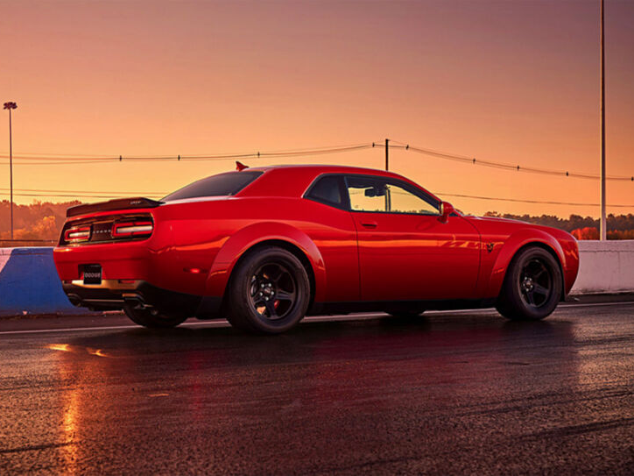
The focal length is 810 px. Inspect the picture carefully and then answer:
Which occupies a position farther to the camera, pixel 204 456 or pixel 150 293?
pixel 150 293

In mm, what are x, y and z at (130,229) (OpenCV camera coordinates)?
(-1685, -79, 7271)

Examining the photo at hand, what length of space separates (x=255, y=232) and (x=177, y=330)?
184cm

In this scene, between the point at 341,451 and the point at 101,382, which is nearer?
the point at 341,451

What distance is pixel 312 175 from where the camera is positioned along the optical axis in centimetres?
813

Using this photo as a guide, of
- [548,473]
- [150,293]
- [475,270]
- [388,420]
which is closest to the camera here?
[548,473]

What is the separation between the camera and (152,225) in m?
7.15

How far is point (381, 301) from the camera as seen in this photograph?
823cm

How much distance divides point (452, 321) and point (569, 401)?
4.80 metres

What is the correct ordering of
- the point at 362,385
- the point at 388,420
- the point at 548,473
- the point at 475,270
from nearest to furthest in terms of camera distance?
the point at 548,473 < the point at 388,420 < the point at 362,385 < the point at 475,270

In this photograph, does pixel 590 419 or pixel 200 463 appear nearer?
pixel 200 463

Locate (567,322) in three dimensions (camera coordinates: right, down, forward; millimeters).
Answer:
(2927, 984, 9442)

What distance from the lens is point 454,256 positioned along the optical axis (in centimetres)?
869

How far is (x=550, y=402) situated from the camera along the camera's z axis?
4819 mm

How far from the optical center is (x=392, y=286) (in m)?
8.26

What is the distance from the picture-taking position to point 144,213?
722 cm

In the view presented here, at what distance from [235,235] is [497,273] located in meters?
3.31

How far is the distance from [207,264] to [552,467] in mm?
4330

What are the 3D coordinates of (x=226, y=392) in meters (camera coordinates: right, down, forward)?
(-0.58, 0.98, 5.14)

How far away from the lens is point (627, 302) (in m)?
12.4

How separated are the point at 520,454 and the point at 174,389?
2.42 m

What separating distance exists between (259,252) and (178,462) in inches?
159

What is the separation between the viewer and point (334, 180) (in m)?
8.26
